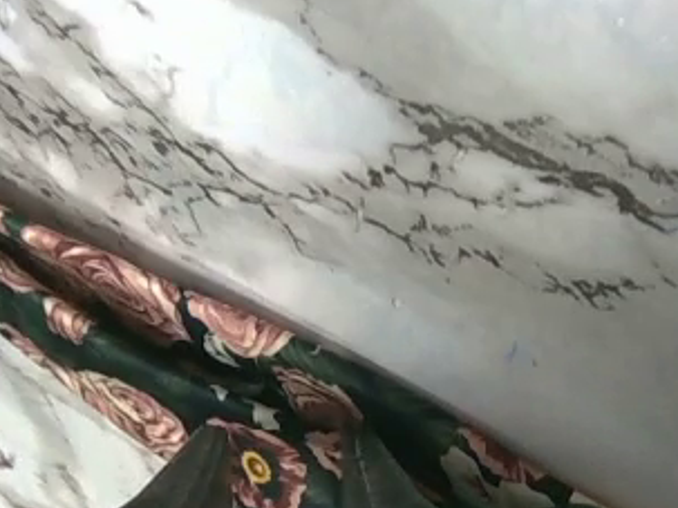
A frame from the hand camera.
**Question:** Depth of the spot at pixel (108,189) from the viewer? Give it in cm.
**Answer:** Approx. 16.4 cm

**Question:** Which is nearer in depth, the spot at pixel (27,439) or the spot at pixel (227,151)?
**Answer:** The spot at pixel (227,151)

**Question:** Give me the range from the camera to the spot at pixel (585,175). Give it in cm.
**Answer:** Approx. 10.0 cm

**Question:** Which of these is closer to the viewer: the spot at pixel (616,207) or the spot at pixel (457,488)?
**Answer:** The spot at pixel (616,207)

**Question:** Work out how far the spot at pixel (556,339) is from the camera's viewpoint. Give it in cm.
**Answer:** Approx. 11.4 cm

**Question:** Q: distance between the spot at pixel (616,207) and the spot at pixel (27,439)? Give it in cm.
**Answer:** Approx. 21.8 cm

**Question:** Estimate the real-world distance between the spot at pixel (457,488) and the spot at pixel (108,189). Give it in cm.
**Answer:** Approx. 8.4 cm

